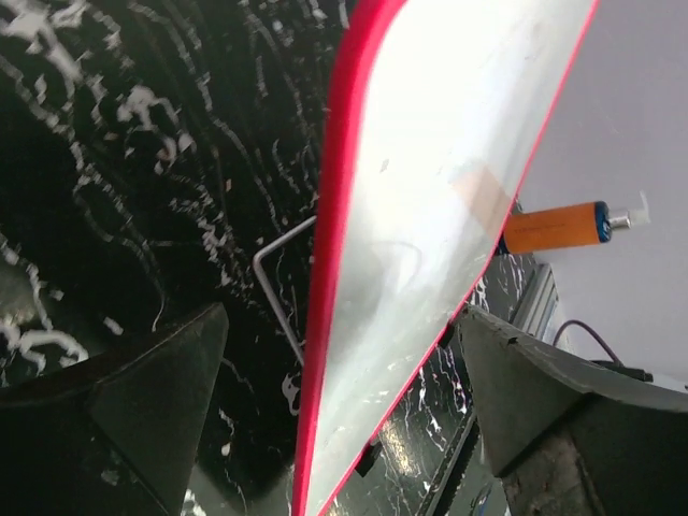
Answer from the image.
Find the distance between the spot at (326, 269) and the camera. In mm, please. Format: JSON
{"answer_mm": 106}
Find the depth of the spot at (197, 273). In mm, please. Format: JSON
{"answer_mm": 234}
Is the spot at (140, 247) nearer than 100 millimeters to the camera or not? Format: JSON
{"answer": false}
